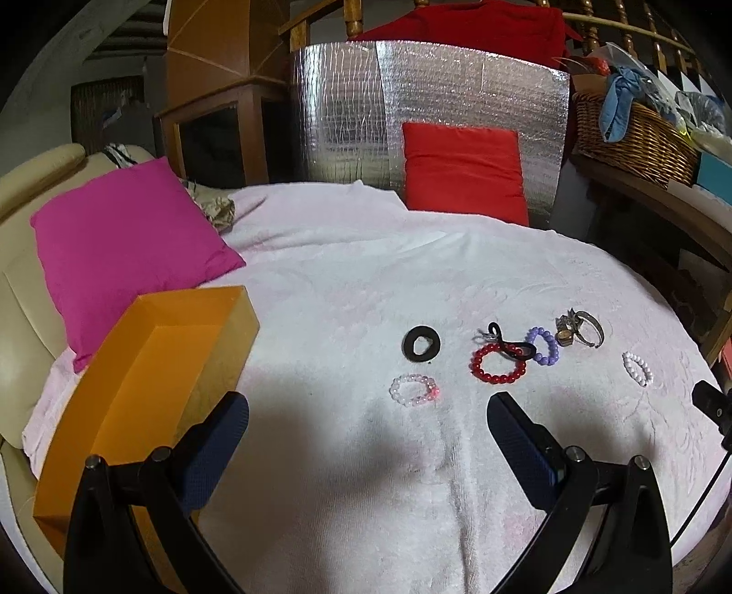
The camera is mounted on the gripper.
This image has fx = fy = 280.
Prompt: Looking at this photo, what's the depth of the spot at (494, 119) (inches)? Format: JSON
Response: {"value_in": 28.8}

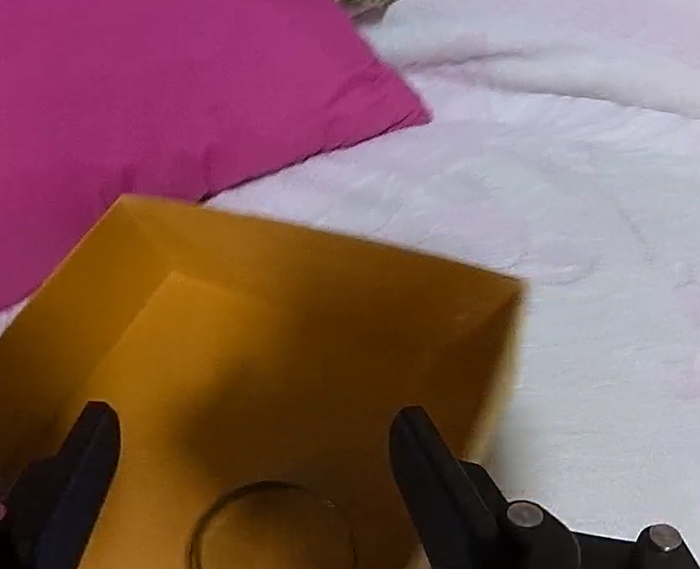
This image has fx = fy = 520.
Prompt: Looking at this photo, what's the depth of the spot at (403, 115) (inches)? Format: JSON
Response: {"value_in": 14.4}

